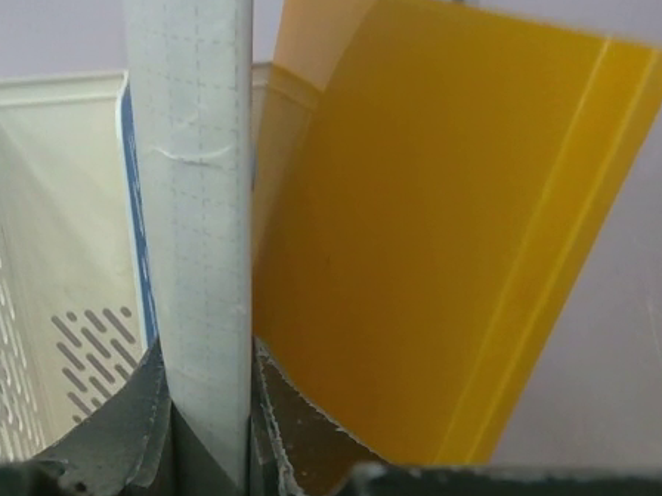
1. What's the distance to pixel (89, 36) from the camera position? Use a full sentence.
In this image, the depth of pixel (89, 36) is roughly 0.39 m.
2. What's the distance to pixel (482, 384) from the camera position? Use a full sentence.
In this image, the depth of pixel (482, 384) is roughly 0.12 m.
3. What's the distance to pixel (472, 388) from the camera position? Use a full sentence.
In this image, the depth of pixel (472, 388) is roughly 0.12 m.
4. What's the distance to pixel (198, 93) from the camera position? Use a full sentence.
In this image, the depth of pixel (198, 93) is roughly 0.07 m.
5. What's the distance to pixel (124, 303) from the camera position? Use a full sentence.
In this image, the depth of pixel (124, 303) is roughly 0.36 m.
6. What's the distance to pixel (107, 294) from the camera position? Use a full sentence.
In this image, the depth of pixel (107, 294) is roughly 0.36 m.
